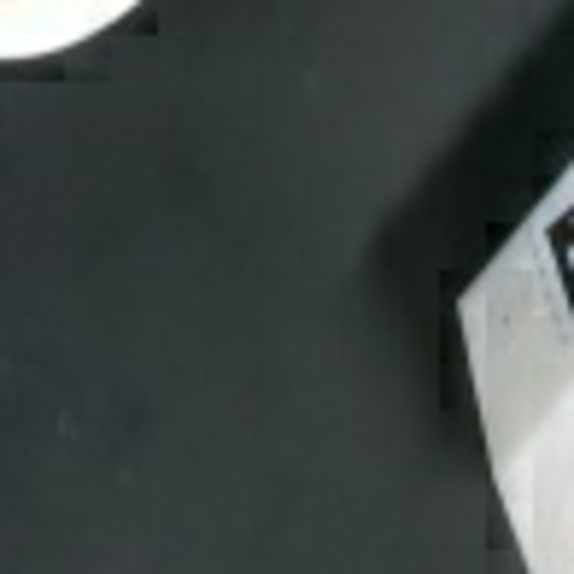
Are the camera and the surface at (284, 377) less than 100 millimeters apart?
no
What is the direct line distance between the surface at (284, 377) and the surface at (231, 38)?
Straight line: 46 millimeters.
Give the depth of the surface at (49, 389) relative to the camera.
193 millimeters from the camera.
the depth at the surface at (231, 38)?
The surface at (231, 38) sits about 187 millimeters away.
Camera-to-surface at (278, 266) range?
200 millimeters, roughly.
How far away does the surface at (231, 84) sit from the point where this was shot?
Looks like 189 millimeters.
